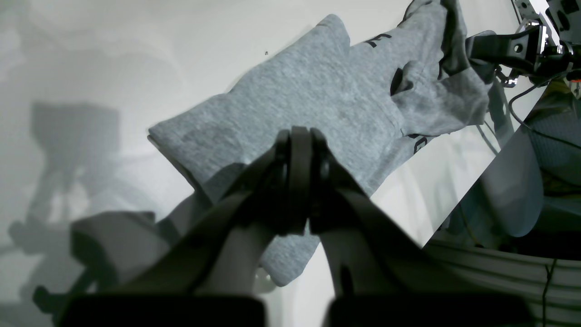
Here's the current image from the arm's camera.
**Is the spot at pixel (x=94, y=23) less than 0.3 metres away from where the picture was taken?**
Yep.

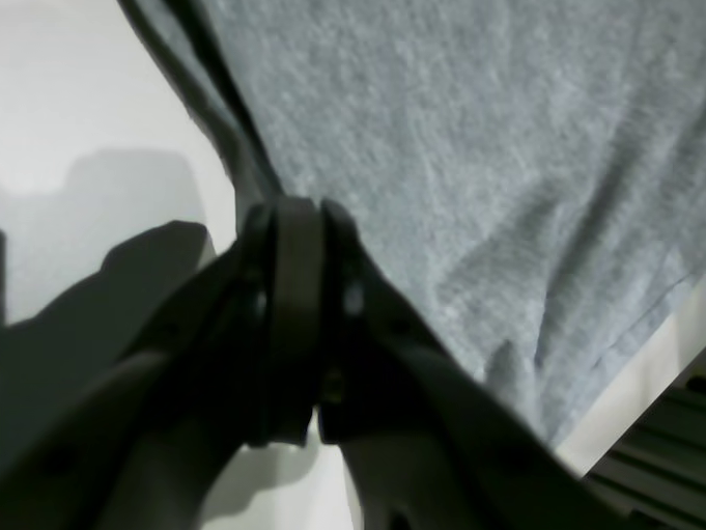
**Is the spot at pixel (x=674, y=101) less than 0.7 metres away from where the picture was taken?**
Yep.

